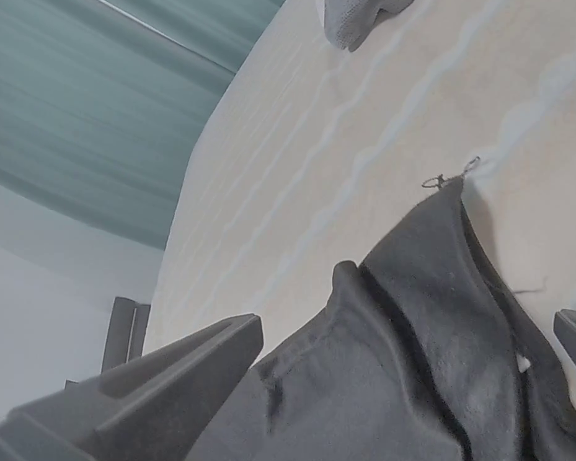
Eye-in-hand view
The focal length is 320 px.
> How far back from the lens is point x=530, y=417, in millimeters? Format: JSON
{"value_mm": 78}
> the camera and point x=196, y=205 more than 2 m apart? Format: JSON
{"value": false}
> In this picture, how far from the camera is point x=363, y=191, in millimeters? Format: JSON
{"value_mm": 199}
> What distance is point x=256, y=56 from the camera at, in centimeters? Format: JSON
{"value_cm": 94.7}
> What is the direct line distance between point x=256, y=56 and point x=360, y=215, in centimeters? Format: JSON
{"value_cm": 93.3}
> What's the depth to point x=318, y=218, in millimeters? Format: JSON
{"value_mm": 243}
